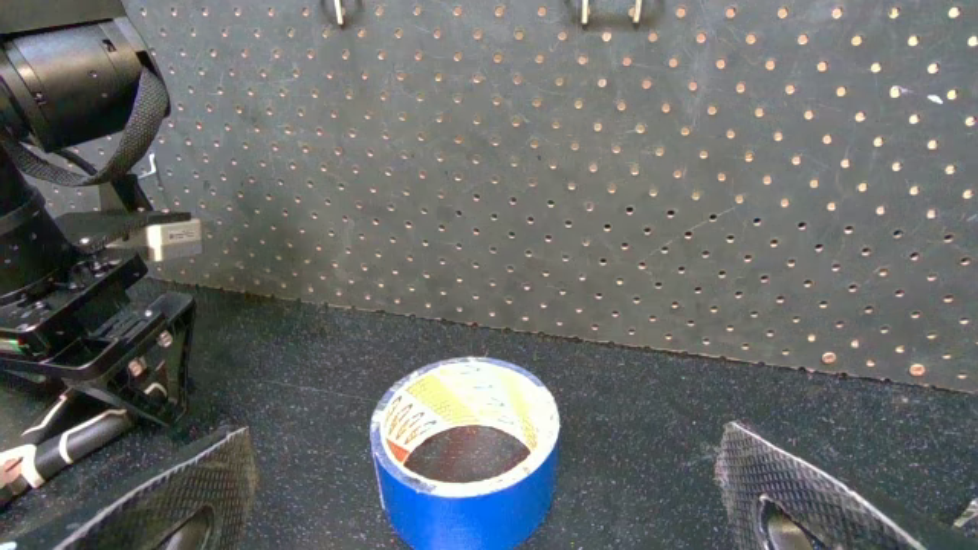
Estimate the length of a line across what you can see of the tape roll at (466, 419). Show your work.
Real size ≈ 8.4 cm
Edges: (373, 452), (557, 452)
Size in pixels = 557 − 373 = 184 px
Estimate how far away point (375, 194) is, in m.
0.367
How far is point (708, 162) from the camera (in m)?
0.300
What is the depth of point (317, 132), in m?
0.357
